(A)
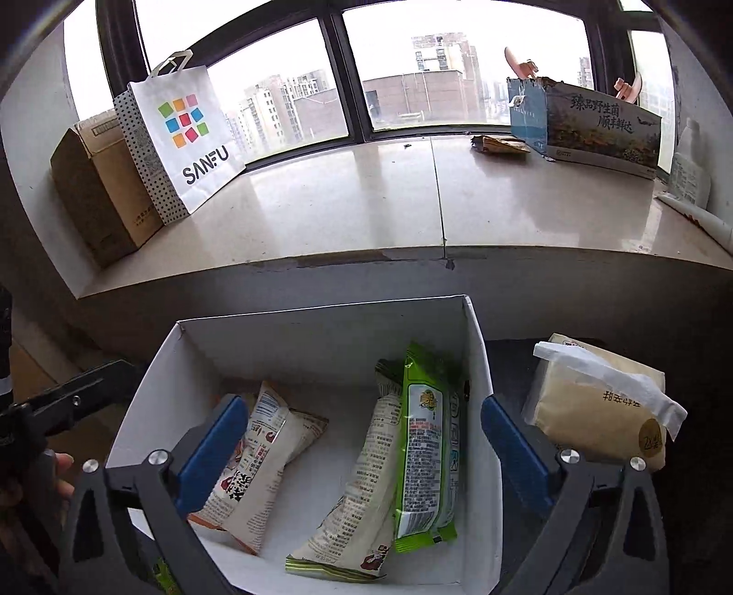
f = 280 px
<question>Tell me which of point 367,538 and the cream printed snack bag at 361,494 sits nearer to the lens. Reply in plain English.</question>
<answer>Point 367,538 is nearer.</answer>
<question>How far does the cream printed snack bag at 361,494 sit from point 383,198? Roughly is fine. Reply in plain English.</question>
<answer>About 313 mm.</answer>
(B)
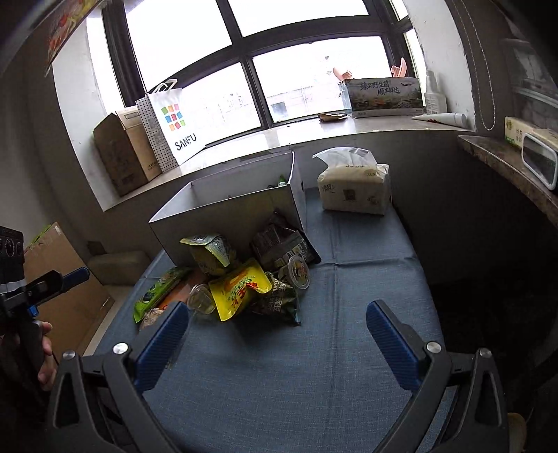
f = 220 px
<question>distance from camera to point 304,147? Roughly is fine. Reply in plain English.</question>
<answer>501 mm.</answer>
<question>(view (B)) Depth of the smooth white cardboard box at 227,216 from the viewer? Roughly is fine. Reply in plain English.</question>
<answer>Looks like 346 mm.</answer>
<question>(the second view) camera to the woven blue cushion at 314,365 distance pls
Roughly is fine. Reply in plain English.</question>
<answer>About 205 mm from the camera.</answer>
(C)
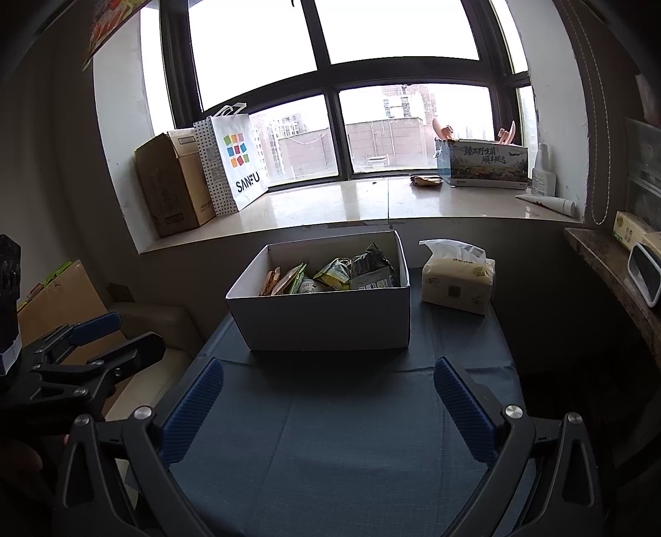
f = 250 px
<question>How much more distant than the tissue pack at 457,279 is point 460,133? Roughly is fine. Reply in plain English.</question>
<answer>Around 416 mm, I think.</answer>
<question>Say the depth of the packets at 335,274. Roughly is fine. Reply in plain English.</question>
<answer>Roughly 458 mm from the viewpoint.</answer>
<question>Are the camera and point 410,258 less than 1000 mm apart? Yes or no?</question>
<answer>Yes.</answer>
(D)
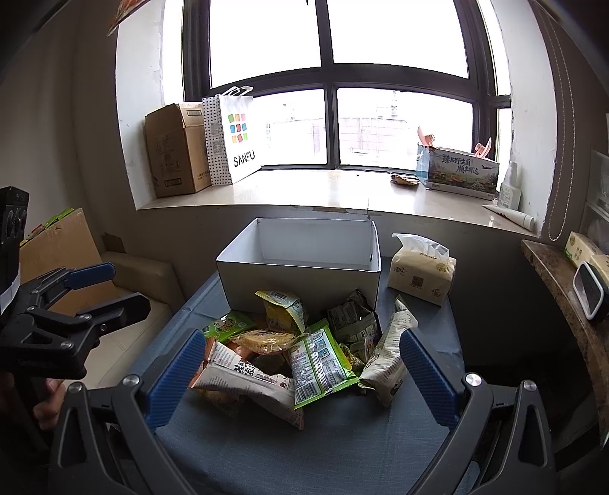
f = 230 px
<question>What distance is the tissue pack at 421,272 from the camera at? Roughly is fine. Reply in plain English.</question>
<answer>427 mm or so.</answer>
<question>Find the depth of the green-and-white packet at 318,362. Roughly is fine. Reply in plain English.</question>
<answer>280 mm from the camera.</answer>
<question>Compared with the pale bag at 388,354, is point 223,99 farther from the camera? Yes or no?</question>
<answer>Yes.</answer>
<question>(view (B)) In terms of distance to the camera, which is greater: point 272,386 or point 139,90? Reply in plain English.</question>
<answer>I think point 139,90.</answer>
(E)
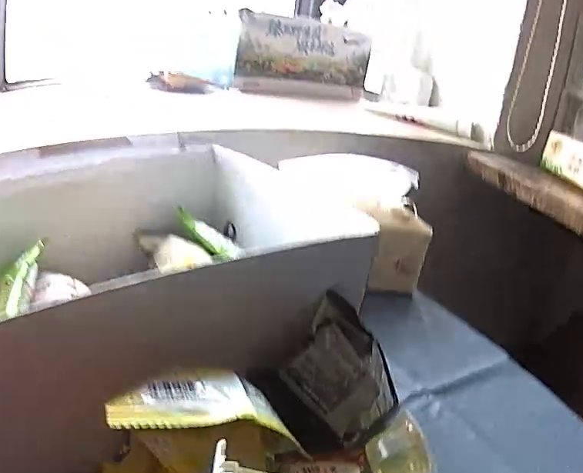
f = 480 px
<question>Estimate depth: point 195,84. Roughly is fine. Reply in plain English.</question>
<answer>I'd say 764 mm.</answer>
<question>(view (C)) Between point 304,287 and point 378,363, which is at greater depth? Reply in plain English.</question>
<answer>Farther: point 304,287</answer>
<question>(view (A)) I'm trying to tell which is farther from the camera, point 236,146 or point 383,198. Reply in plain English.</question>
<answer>Point 236,146.</answer>
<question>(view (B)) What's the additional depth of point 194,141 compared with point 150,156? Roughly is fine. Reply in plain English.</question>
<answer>Depth difference is 174 mm.</answer>
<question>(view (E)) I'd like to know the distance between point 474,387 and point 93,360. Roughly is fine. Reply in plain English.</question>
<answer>Looks like 300 mm.</answer>
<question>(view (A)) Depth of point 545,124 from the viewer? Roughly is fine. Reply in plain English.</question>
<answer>325 mm.</answer>
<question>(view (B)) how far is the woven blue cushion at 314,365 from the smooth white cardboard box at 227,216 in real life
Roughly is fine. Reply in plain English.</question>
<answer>Roughly 257 mm in a straight line.</answer>
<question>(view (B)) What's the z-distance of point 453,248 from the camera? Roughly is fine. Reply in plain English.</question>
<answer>Looks like 567 mm.</answer>
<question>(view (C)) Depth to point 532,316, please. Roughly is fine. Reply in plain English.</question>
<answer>564 mm or so.</answer>
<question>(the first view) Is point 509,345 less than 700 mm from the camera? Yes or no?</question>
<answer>Yes.</answer>
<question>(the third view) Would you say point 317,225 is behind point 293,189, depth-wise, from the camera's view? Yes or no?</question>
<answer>No.</answer>
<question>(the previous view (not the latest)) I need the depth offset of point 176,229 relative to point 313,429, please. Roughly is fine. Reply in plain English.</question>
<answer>530 mm behind.</answer>
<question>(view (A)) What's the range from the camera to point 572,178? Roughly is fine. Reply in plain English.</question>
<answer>300 mm.</answer>
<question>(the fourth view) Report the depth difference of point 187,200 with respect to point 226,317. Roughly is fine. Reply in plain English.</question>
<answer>363 mm behind.</answer>
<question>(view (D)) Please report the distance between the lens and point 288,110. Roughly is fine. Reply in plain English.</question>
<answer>The camera is 980 mm from point 288,110.</answer>
